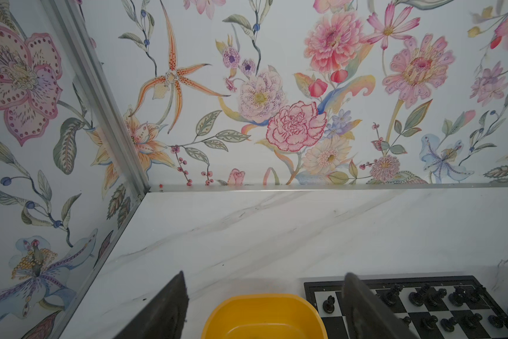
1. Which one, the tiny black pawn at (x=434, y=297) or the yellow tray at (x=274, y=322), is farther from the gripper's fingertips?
The tiny black pawn
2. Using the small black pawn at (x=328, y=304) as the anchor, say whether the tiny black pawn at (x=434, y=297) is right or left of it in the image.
Right
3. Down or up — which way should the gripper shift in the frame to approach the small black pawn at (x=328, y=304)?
Down
